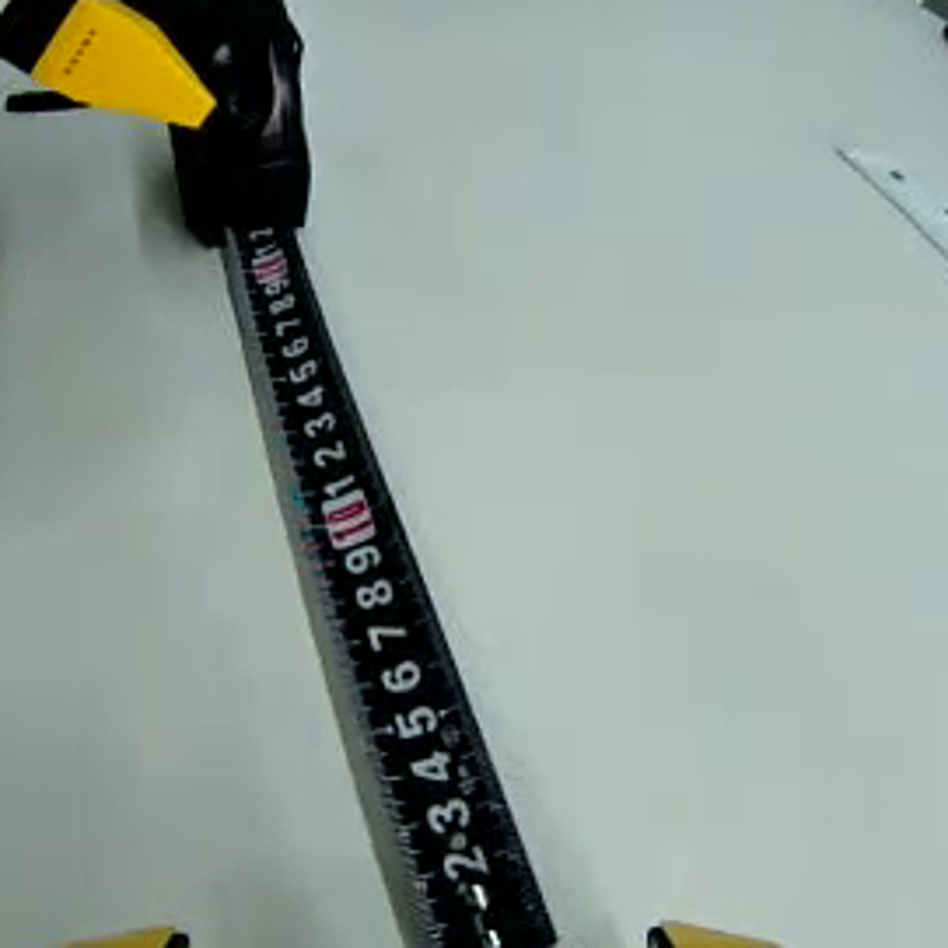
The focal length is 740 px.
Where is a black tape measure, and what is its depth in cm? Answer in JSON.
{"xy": [460, 851], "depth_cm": 13.4}
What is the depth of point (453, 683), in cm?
14.7
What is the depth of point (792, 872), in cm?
14.2
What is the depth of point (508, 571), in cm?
17.4
